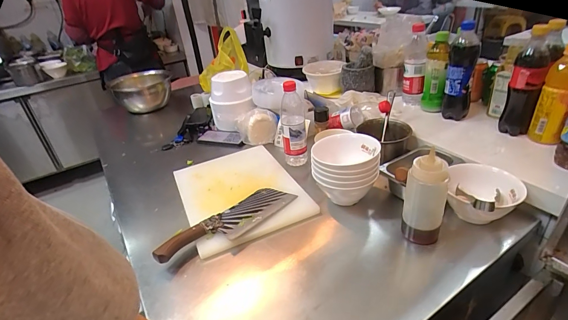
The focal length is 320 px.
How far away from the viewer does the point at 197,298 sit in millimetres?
546

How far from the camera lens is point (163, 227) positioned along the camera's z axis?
0.720 metres

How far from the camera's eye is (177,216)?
744 mm

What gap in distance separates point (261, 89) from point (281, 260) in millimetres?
640

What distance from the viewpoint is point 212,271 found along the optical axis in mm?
590

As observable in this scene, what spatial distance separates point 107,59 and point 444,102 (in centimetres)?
222.1

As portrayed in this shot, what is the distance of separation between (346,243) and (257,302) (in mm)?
205

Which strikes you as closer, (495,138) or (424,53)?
(495,138)

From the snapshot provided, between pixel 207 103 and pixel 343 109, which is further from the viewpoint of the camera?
pixel 207 103

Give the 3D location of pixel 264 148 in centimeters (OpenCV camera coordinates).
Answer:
(-5.8, -3.4, 96.5)

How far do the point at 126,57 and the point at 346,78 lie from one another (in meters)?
1.754

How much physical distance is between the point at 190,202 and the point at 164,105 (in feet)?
2.614

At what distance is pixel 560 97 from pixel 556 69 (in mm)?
63

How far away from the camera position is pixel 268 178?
0.819 m

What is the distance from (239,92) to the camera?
43.71 inches

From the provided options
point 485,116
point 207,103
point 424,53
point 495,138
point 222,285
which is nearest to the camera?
point 222,285

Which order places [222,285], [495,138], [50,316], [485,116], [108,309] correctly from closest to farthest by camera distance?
[50,316]
[108,309]
[222,285]
[495,138]
[485,116]

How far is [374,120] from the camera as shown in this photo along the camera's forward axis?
2.932 ft

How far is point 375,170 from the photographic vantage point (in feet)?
2.123

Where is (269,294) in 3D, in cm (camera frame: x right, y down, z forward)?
(-2.5, 22.5, 53.7)

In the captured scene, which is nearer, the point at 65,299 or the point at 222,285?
the point at 65,299

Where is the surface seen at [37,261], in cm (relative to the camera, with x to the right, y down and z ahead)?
(-17.3, 7.1, 22.5)

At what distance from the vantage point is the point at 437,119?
93.0cm
